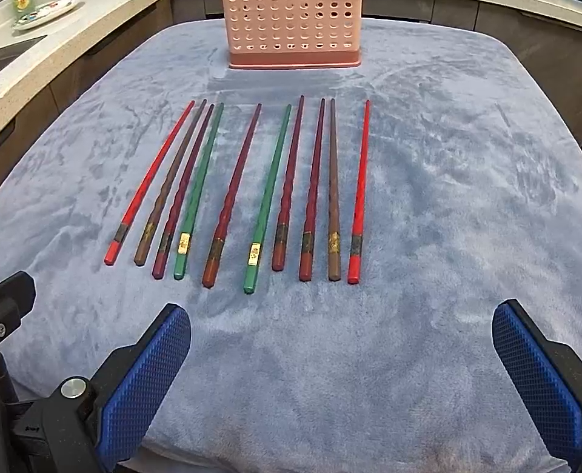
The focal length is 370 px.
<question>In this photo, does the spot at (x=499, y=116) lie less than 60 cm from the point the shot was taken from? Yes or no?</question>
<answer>yes</answer>
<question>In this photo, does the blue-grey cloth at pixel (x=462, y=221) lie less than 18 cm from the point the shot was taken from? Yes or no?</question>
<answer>no</answer>
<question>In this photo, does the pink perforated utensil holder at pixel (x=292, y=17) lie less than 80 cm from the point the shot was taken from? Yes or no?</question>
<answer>yes</answer>
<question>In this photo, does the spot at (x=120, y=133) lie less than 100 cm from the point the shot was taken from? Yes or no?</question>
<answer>yes</answer>
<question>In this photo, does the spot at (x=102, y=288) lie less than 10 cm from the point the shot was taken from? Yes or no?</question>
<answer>no</answer>
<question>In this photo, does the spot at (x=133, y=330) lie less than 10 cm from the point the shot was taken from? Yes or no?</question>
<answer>no</answer>
